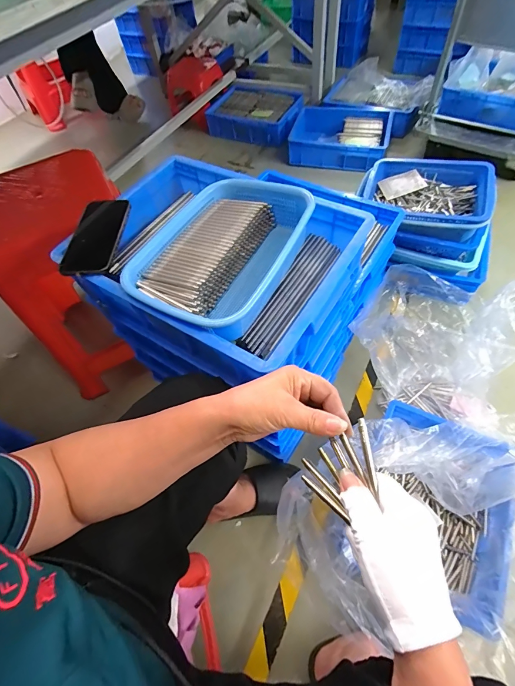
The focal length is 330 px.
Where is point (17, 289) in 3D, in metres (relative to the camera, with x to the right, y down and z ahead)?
(-0.466, -0.103, 0.642)

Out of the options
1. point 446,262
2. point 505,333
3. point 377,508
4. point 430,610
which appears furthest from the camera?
point 446,262

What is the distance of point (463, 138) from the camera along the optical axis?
1.23 m

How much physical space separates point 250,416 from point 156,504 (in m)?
0.17

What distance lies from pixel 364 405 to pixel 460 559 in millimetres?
354

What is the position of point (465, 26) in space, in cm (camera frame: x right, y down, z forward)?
(64.1, -97.8, 101.8)

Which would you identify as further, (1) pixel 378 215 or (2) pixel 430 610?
(1) pixel 378 215

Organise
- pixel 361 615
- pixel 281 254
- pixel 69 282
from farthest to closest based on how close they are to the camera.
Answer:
pixel 69 282, pixel 361 615, pixel 281 254

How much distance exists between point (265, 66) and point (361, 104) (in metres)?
0.77

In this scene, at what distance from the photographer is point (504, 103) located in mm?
1137

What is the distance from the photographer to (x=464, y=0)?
969 millimetres

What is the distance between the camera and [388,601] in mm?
227

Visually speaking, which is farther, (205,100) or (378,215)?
(205,100)

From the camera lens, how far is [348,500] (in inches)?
11.01

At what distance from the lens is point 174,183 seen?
64.7cm

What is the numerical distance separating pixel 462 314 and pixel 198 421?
0.90 m

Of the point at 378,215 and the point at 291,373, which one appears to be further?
the point at 378,215

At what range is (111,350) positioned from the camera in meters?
0.83

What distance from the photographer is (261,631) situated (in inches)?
25.18

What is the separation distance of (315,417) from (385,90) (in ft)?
5.80

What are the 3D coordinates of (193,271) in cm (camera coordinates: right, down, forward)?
(-9.2, -10.3, 47.4)

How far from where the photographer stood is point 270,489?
698 mm

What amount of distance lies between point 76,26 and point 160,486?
755 mm
